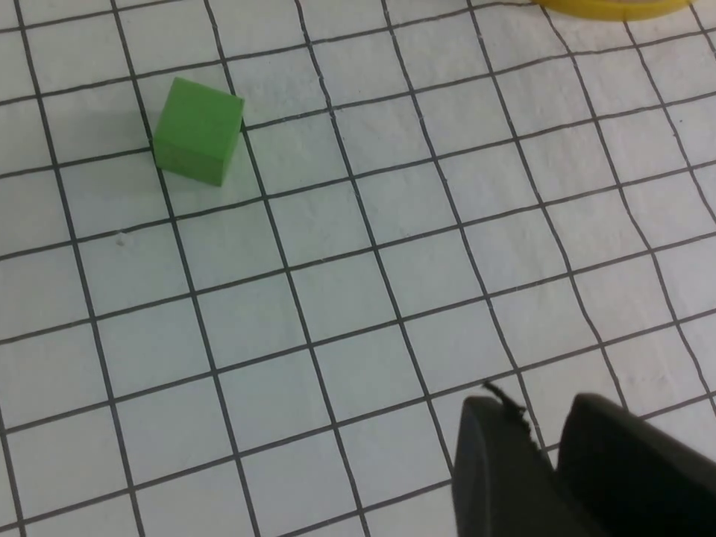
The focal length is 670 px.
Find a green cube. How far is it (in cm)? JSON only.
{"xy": [198, 130], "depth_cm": 31.9}
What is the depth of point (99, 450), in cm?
30.6
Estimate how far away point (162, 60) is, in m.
0.365
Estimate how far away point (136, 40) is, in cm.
36.5
